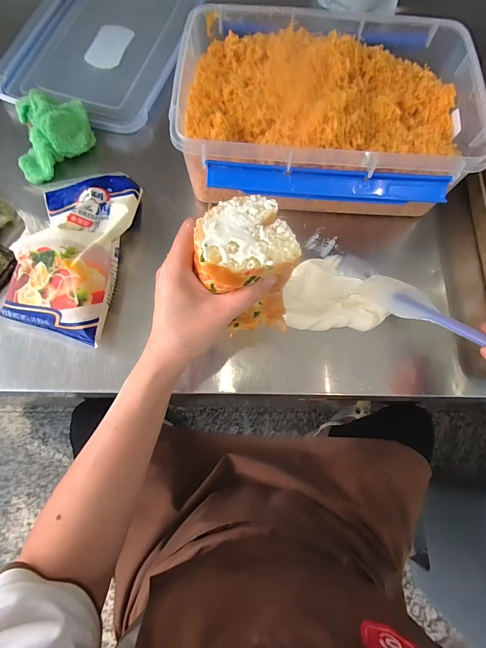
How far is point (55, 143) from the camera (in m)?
0.432
